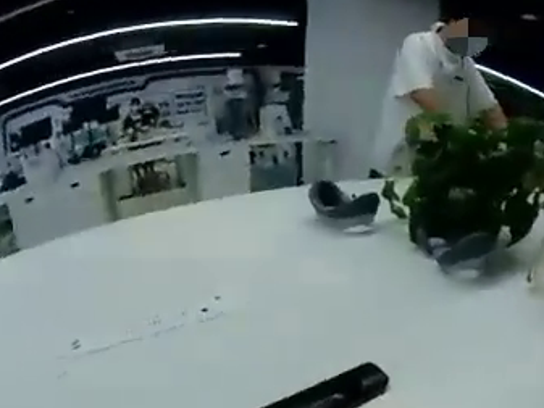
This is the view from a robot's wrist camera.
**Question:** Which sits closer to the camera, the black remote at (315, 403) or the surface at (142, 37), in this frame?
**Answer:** The black remote at (315, 403) is closer.

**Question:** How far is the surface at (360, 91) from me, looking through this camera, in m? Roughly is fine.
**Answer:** That's 2.6m.

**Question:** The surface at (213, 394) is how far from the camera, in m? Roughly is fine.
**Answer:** Looks like 0.3m.

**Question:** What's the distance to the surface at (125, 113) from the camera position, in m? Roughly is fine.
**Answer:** 3.7m or so.

